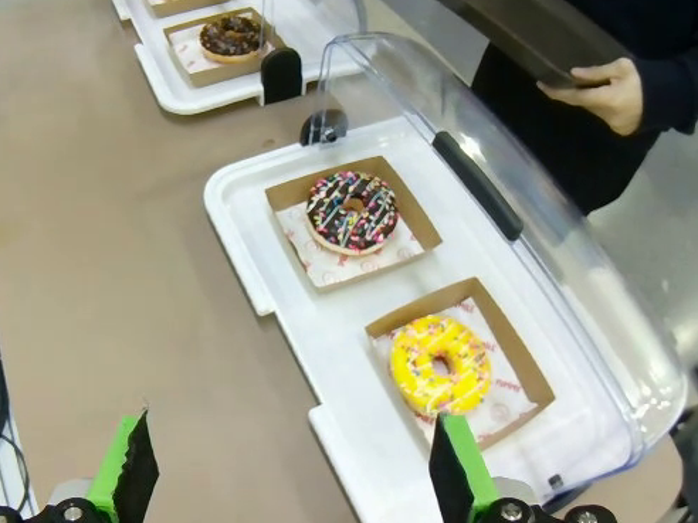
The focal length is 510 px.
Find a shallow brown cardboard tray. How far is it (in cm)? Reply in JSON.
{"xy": [446, 298], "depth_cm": 47.0}
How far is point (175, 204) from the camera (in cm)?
55.5
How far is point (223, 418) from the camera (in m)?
0.439
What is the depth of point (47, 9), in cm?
78.4
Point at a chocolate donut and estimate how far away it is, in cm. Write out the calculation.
Location: (352, 206)
Opposite edges: (307, 213), (397, 213)
Span in pixels = 397 - 307 = 90 px
Physical span ≈ 9.2 cm
Distance = focal length × physical span / span in pixels = 510 × 9.2 / 90 = 52.1 cm
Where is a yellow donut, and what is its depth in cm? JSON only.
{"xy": [456, 390], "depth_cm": 41.3}
